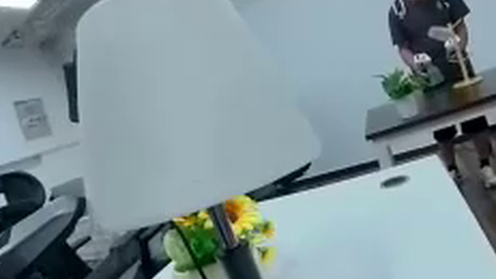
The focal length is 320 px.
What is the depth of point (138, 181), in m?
0.212
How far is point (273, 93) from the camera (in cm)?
25.3
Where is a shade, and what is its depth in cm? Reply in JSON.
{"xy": [181, 99], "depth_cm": 21.8}
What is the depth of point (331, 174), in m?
3.507
